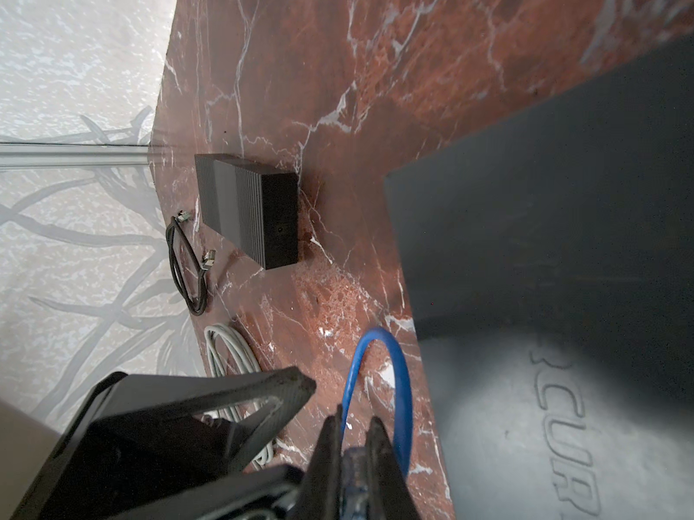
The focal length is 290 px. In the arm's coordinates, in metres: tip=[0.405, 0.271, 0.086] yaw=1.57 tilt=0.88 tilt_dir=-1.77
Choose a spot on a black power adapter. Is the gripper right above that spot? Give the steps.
Black power adapter: at (246, 192)
Spot straight below the gripper: (347, 429)
Gap right in the picture ~ -0.162 m
Gap up in the picture ~ 0.056 m
Picture right, in the arm's axes = (cos(yaw), sin(yaw)) = (cos(1.57), sin(1.57)) = (0.001, 1.000)
Picture up, in the arm's axes = (-sin(yaw), cos(yaw)) = (-1.000, 0.001)
Move = gap right * picture right + gap up * picture up = -0.162 * (0.001, 1.000) + 0.056 * (-1.000, 0.001) = (-0.056, -0.162) m
Goal = tip + move = (0.405, 0.271) + (-0.056, -0.162) = (0.349, 0.109) m
Length of the move = sqrt((-0.056)**2 + (-0.162)**2) = 0.171 m
Lined up (within 0.02 m)? 0.171 >= 0.02, so no
